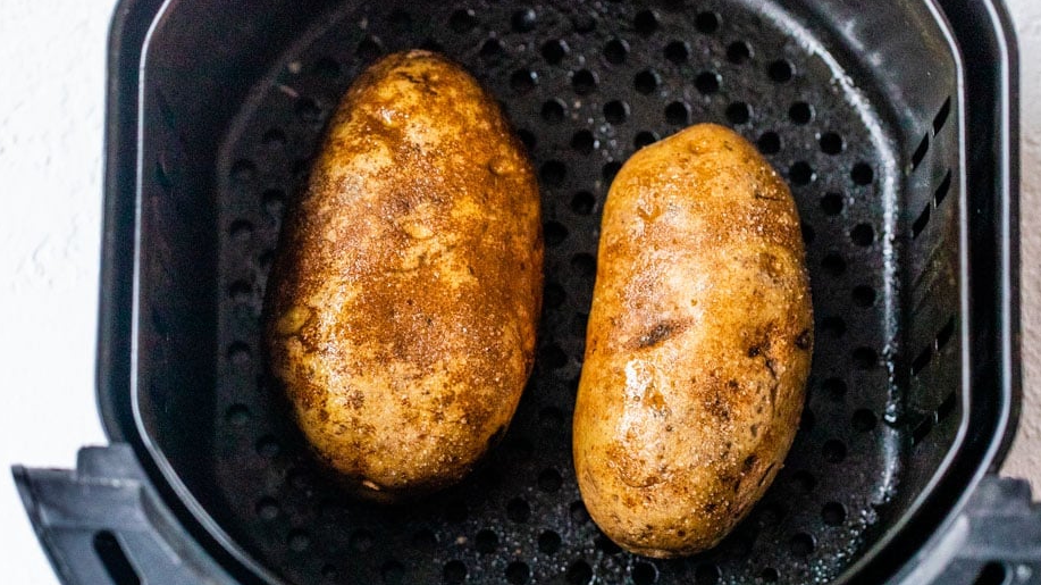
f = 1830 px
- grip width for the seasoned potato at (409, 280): 7 centimeters
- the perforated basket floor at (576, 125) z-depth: 51 centimeters
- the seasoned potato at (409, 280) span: 11 centimeters
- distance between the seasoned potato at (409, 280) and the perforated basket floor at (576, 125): 7 centimeters
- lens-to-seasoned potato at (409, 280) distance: 47 centimeters
